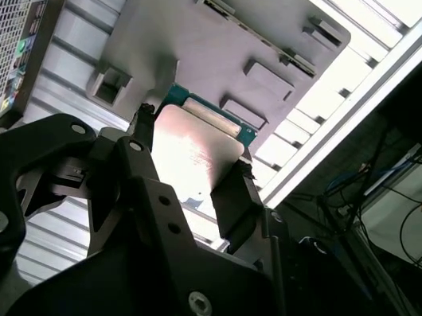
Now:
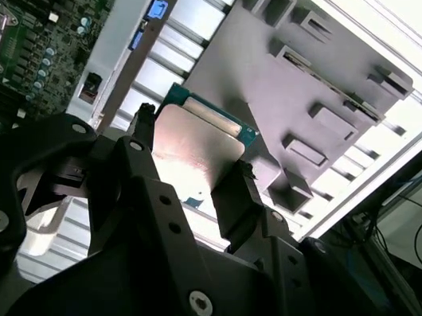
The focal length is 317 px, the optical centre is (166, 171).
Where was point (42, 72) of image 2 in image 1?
out of view
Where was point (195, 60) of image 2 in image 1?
[118, 13]
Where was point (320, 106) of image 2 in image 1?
[253, 62]
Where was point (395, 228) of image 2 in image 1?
[379, 219]
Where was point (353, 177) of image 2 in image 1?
[301, 145]
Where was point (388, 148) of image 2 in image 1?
[334, 112]
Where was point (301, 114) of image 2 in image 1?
[236, 72]
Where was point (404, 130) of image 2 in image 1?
[348, 92]
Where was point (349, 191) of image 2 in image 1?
[297, 160]
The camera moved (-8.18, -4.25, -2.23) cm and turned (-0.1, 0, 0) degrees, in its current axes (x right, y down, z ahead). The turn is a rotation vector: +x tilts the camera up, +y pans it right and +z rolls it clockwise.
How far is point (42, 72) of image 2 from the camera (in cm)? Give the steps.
Same point in image 1: out of view, so can't triangulate
Depth ≈ 33.6 cm
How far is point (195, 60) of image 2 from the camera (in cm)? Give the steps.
Same point in image 1: (118, 13)
Lens distortion: small
Without the rotation = (118, 13) rotated by (0.1, 0, 0) degrees = (118, 12)
Disparity in x = 118 - 195 = -77 px
Pixels from centre = 118 - 166 = -48 px
Depth = (focal length * move right - pixels from centre * move ahead) / disparity = (317 * (-8.18) - (-48) * (-2.23)) / (-77) = (-2593.06 - 107.04) / (-77) = -2700.1 / (-77) = 35.1 cm
